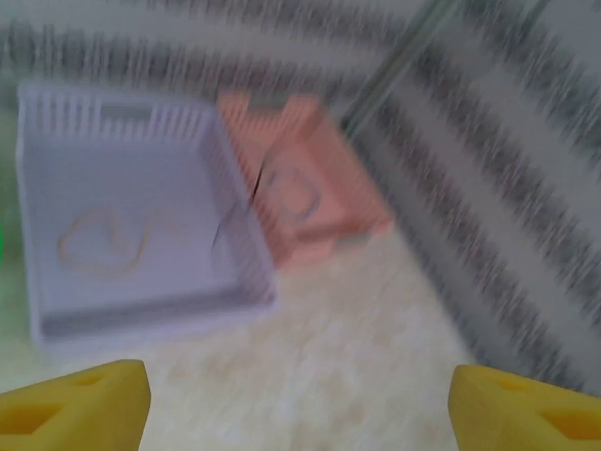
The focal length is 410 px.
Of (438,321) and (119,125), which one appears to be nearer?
(119,125)

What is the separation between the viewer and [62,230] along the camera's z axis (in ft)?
1.595

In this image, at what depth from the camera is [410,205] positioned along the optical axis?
2.818 feet

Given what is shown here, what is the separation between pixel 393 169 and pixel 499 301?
1.121 feet

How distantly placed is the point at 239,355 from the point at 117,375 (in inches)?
17.56

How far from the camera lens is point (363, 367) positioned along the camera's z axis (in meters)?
0.581

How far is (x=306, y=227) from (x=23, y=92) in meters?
0.425

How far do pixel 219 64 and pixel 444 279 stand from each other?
1.907 feet

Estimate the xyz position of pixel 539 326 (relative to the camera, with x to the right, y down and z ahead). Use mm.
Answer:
(400, 169, 670)

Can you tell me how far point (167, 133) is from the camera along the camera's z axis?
0.617 metres

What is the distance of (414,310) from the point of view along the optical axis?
27.19 inches

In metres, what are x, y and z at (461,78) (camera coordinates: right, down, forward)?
(0.292, -0.266, 0.739)

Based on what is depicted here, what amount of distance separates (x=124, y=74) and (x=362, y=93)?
0.494 metres

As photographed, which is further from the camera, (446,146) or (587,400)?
(446,146)

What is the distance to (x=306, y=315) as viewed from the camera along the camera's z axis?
0.584m

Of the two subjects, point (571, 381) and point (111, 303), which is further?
point (571, 381)

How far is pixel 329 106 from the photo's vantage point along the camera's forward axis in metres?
0.898

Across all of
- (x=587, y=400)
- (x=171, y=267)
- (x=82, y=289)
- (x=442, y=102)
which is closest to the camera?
(x=587, y=400)

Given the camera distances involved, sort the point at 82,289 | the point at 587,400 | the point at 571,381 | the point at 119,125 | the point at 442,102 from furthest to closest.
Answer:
the point at 442,102 → the point at 571,381 → the point at 119,125 → the point at 82,289 → the point at 587,400

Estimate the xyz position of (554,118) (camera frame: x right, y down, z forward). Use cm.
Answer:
(39.0, -16.4, 62.4)

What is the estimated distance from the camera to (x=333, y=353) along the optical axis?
57.0 cm

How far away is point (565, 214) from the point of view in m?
0.625

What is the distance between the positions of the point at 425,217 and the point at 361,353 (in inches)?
13.97
